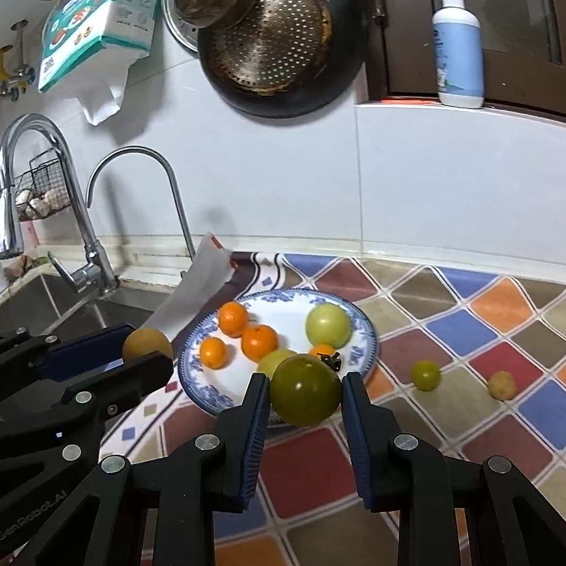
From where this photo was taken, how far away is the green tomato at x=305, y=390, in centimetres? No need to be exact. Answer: It's 11 cm away.
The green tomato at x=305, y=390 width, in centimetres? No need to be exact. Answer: I'd put it at 3 cm.
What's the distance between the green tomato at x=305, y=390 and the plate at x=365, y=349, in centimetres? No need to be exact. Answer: Straight line: 22 cm.
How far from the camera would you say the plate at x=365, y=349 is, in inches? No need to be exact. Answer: Looks like 13 in.
